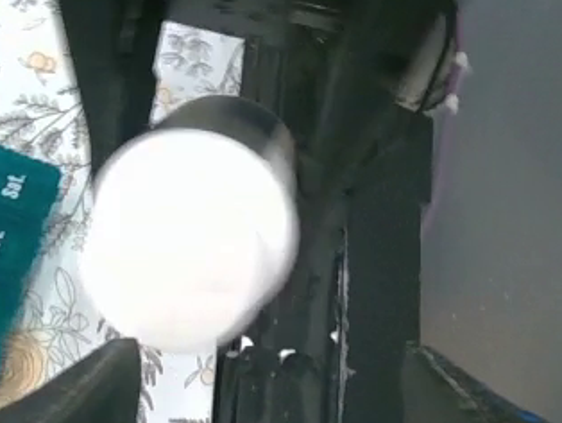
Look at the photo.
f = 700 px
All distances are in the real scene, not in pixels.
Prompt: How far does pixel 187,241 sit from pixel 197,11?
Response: 0.097 meters

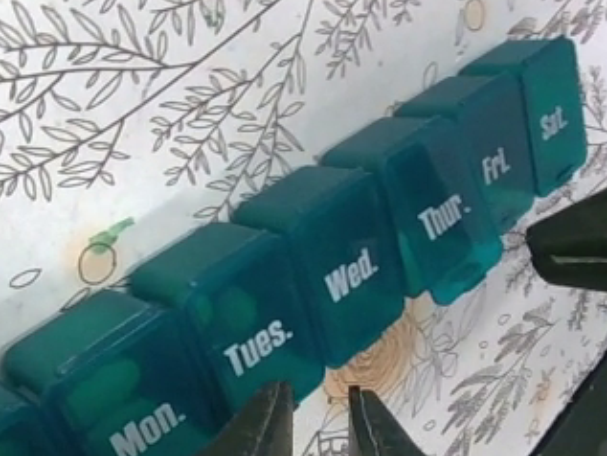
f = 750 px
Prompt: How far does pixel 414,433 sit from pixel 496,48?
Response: 0.119 meters

